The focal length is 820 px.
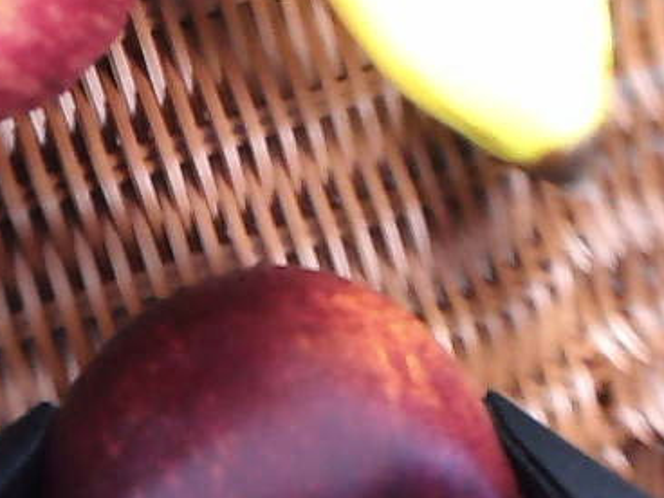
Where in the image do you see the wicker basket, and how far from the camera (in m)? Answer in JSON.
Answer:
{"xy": [228, 152], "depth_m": 0.143}

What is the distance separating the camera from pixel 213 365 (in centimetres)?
9.4

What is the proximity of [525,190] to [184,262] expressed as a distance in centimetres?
6.4

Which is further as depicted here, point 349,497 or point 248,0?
point 248,0

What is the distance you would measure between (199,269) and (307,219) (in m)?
0.02

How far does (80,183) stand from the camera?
0.455ft

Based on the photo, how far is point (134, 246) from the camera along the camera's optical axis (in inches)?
5.60

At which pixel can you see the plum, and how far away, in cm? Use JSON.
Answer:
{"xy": [280, 468], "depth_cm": 8.6}

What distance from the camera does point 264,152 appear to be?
0.474ft

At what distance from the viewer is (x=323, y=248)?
0.490 feet

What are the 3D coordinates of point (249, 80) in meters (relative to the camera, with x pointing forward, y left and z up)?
(0.144, 0.015, 0.030)

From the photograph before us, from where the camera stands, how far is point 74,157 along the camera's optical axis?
13.8 centimetres

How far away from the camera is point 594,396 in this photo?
6.35 inches

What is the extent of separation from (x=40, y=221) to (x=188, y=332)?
54mm

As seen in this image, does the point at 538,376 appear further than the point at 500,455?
Yes

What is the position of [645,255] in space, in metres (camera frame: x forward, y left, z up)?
(0.143, -0.053, -0.001)

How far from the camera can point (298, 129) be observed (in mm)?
147

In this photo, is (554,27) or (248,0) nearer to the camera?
(554,27)
